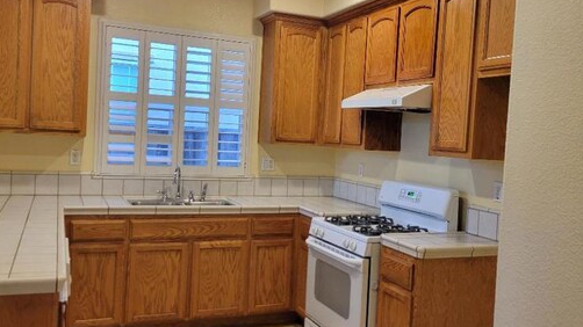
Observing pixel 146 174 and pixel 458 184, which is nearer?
pixel 458 184

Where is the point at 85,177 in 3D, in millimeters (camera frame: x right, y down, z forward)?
(-1461, 103, 4079)

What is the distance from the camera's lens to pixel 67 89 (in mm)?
3751

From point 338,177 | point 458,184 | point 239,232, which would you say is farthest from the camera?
point 338,177

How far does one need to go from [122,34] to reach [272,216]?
1699 millimetres

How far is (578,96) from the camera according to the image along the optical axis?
104 cm

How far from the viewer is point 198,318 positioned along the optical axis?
3.90 m

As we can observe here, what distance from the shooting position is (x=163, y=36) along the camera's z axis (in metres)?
4.23

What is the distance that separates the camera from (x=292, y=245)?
408 centimetres

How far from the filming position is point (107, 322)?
3667mm

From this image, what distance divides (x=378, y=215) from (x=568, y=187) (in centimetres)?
283

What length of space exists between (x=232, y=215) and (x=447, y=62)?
1.77 meters

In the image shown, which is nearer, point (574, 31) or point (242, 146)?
point (574, 31)

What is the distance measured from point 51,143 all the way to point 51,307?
2.36m

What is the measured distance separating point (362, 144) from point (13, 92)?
227 cm

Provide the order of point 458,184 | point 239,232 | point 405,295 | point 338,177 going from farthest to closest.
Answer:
point 338,177 → point 239,232 → point 458,184 → point 405,295

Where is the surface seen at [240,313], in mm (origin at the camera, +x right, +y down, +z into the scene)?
(-352, 1051, 3991)

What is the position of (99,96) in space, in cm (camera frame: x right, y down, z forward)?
(-137, -48, 410)

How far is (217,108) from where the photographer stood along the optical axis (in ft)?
14.6

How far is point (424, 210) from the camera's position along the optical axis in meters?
3.34

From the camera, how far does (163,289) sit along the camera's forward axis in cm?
379

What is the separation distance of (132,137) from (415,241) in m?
2.33

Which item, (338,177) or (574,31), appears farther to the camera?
(338,177)
